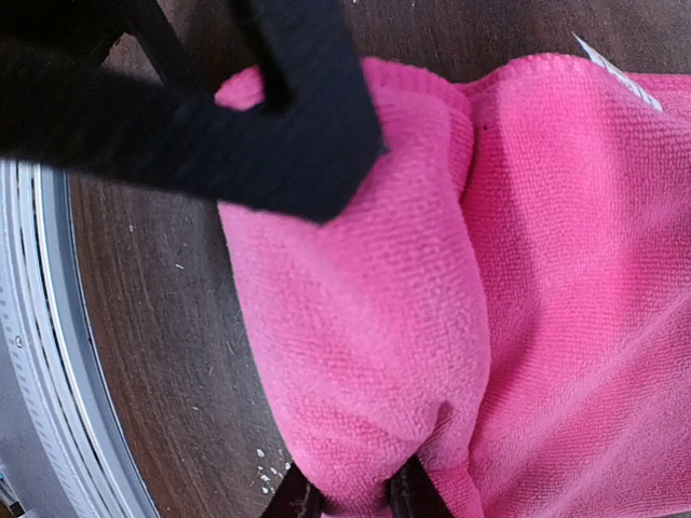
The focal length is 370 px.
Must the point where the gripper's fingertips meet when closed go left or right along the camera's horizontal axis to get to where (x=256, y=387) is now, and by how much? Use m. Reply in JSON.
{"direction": "left", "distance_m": 0.038}

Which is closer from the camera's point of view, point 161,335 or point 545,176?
point 545,176

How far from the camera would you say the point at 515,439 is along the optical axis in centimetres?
9.0

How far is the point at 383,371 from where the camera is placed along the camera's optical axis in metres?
0.065

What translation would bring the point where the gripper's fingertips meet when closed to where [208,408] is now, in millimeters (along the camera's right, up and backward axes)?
(-63, -11, -49)

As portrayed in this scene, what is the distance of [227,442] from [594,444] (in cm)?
14.3

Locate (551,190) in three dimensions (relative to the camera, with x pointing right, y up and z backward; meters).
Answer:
(0.050, 0.017, -0.081)

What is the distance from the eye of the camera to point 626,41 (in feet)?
0.246

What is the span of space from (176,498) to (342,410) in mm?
182

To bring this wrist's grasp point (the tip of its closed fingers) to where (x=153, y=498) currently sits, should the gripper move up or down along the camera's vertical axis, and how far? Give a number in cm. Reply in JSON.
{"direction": "down", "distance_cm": 10.0}

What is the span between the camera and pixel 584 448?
8.3 cm

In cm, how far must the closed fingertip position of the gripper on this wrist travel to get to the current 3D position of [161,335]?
10.1

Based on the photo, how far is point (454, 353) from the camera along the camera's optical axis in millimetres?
67

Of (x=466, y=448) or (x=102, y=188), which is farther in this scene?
(x=102, y=188)

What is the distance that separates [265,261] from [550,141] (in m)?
0.072

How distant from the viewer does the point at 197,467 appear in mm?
153

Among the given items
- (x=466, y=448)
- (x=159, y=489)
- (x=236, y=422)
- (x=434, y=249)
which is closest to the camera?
(x=434, y=249)

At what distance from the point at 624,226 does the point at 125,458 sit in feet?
0.890

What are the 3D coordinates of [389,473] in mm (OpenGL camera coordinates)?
(8, -46, -68)

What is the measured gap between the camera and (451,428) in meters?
0.076

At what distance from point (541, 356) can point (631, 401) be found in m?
0.034

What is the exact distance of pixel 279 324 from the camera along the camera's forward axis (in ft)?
0.223

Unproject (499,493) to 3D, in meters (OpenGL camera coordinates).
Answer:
(0.047, -0.075, -0.092)

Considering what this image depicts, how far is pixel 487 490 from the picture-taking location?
0.093 metres

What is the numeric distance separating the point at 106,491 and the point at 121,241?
0.708ft

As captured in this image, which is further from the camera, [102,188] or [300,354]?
[102,188]

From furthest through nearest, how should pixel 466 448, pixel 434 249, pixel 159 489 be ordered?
pixel 159 489 > pixel 466 448 > pixel 434 249
